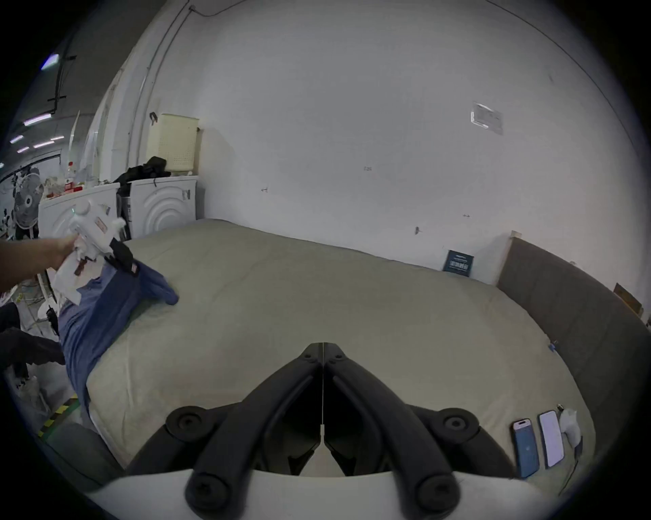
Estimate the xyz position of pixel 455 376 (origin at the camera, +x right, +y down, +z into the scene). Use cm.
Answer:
(28.6, 25.5, 30.9)

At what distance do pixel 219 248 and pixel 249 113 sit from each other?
1.012m

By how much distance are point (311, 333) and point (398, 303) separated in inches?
12.37

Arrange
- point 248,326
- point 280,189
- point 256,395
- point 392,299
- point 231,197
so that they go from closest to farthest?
point 256,395 < point 248,326 < point 392,299 < point 280,189 < point 231,197

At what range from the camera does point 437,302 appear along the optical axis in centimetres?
60.9

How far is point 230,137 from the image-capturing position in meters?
1.124

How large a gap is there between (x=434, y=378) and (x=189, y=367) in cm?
48.1

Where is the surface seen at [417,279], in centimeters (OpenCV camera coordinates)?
(40.8, 8.5, 79.6)

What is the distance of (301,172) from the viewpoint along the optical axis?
3.514 ft

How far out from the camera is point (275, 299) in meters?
0.512

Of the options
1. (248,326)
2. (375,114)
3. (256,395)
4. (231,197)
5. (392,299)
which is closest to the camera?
(256,395)

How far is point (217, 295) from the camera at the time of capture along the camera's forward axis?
476mm

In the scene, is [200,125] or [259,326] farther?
[200,125]

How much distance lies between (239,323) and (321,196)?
0.874 m

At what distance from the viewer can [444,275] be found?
897 millimetres

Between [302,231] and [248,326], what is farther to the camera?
[302,231]

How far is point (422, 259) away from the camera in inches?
40.43

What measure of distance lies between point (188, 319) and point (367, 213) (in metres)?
0.962

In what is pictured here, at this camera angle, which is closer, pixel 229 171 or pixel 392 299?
pixel 392 299

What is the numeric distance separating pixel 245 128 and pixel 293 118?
37.8cm

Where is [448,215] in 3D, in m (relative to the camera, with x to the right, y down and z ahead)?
(0.677, -0.249, 0.912)

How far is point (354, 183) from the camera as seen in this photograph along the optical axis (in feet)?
3.319

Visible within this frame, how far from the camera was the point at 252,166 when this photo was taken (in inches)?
45.10
